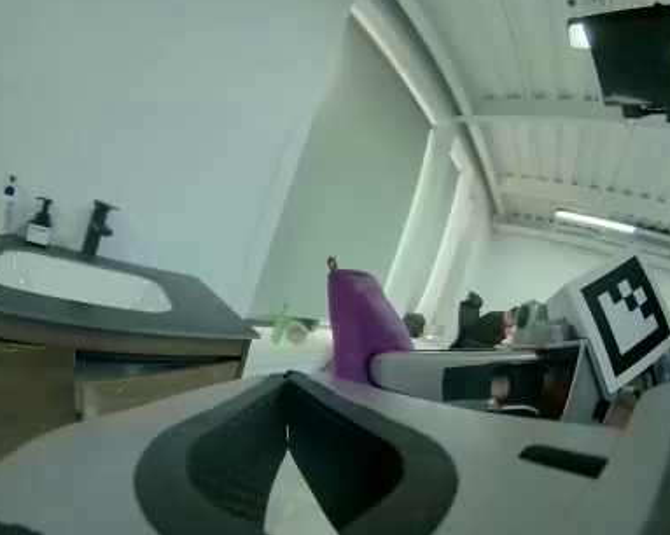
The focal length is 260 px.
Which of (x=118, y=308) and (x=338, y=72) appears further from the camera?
(x=338, y=72)

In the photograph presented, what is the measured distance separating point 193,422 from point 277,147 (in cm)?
121.4

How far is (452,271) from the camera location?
3.76 meters

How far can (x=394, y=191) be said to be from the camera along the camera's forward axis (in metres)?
2.29

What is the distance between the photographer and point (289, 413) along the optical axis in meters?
0.10

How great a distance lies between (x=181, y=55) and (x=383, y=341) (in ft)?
3.63

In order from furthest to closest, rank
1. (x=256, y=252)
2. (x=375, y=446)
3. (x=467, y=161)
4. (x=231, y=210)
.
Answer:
(x=467, y=161) > (x=256, y=252) > (x=231, y=210) > (x=375, y=446)

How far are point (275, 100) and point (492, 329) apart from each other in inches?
127.62

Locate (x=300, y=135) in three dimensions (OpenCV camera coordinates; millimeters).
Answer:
(-152, -640, 1181)

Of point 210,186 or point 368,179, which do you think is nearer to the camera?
point 210,186

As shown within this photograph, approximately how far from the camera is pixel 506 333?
2.92 m

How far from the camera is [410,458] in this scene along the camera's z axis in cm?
5.9

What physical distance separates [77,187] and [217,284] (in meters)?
0.67

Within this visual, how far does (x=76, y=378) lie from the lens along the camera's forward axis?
1.157 feet

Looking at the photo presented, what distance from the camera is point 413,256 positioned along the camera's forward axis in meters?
2.69

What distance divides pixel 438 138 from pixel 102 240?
3.04m

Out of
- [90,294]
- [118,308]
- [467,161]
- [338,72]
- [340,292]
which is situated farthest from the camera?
[467,161]

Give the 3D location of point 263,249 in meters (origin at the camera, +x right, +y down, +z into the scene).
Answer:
(-0.334, -0.084, 1.205)

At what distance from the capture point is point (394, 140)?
6.921 feet

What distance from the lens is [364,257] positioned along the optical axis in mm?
2193

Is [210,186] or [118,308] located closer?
[118,308]

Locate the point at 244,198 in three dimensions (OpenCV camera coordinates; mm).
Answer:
(-382, -295, 1052)

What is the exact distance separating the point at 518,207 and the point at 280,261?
4600mm
